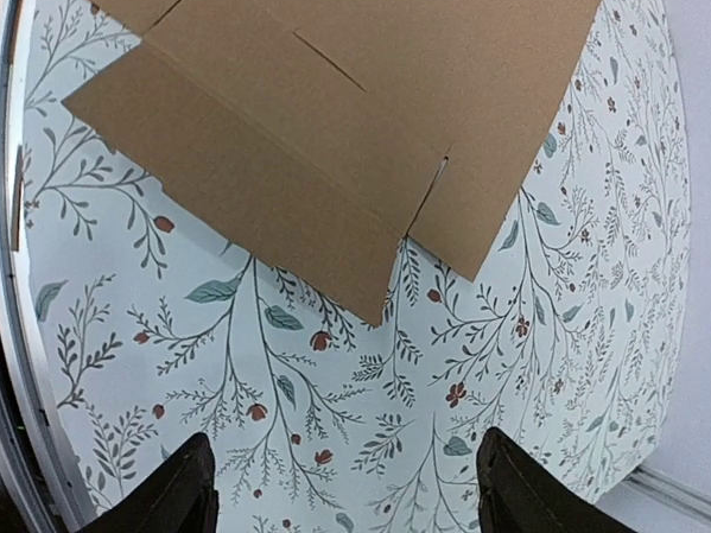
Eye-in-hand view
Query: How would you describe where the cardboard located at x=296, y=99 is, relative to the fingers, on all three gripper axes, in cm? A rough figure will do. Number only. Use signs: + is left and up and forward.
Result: [3, 7, 17]
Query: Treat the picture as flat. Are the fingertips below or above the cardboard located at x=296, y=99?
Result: below
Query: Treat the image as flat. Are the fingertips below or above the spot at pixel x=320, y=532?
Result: above
